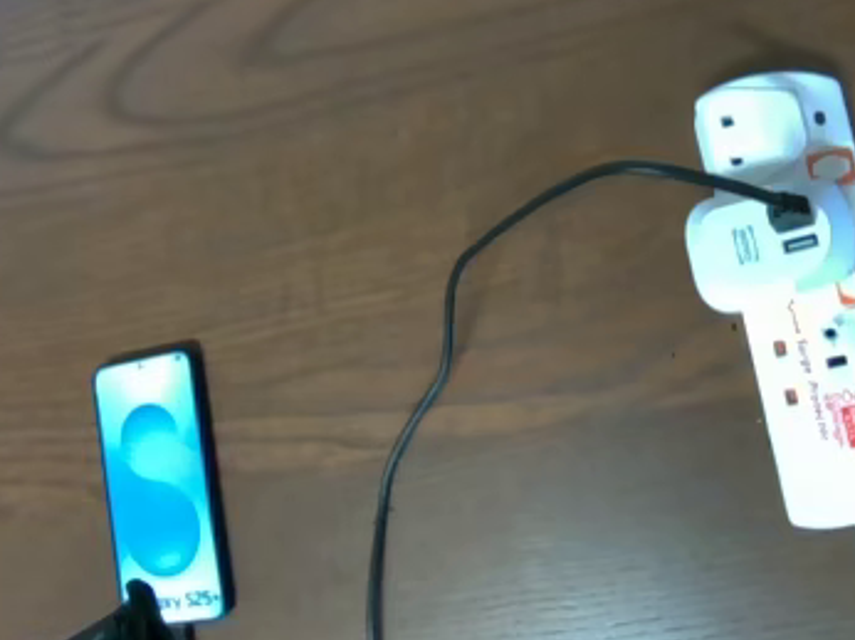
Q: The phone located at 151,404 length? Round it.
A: About 0.16 metres.
